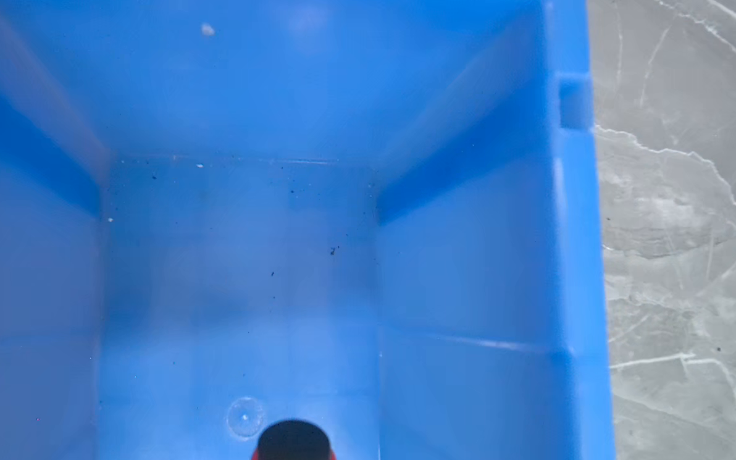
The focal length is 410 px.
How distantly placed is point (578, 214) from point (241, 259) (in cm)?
13.2

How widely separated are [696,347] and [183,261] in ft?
0.912

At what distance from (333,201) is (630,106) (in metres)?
0.184

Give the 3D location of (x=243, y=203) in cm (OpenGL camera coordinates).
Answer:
(-5.9, 1.1, -18.9)

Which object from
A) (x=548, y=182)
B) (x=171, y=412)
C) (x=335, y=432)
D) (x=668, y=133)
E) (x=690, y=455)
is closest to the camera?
(x=548, y=182)

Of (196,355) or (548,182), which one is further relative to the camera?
(196,355)

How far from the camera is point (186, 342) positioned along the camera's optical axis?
6.71 inches

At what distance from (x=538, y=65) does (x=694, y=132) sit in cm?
22.0

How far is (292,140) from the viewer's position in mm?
180

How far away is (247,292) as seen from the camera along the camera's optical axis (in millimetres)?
183

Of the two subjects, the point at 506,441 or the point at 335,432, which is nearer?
the point at 506,441

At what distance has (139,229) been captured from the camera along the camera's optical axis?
0.172m

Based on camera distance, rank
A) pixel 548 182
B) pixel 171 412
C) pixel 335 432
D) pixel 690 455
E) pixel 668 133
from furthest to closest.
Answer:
pixel 668 133, pixel 690 455, pixel 335 432, pixel 171 412, pixel 548 182

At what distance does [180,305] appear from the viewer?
0.172 metres

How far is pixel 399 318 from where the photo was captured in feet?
0.597

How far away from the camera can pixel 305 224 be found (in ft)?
0.644

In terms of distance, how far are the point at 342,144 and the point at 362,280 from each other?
6.0 cm

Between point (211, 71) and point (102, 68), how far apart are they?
1.29 inches

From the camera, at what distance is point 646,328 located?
9.83 inches

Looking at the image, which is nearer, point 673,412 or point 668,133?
point 673,412

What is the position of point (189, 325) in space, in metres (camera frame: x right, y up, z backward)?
(-0.080, -0.040, -0.172)

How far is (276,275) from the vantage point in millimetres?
188

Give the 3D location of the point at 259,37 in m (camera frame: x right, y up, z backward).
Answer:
(-0.032, 0.050, -0.119)
